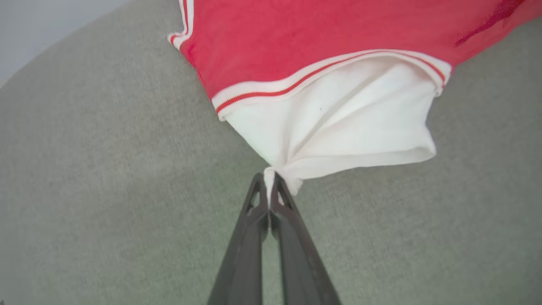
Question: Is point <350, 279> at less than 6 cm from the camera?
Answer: No.

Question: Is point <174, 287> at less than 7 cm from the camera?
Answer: No.

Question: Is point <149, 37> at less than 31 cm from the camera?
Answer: Yes.

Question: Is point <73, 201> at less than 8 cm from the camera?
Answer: No.

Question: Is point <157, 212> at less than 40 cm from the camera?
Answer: Yes.

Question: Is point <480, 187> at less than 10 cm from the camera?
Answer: No.

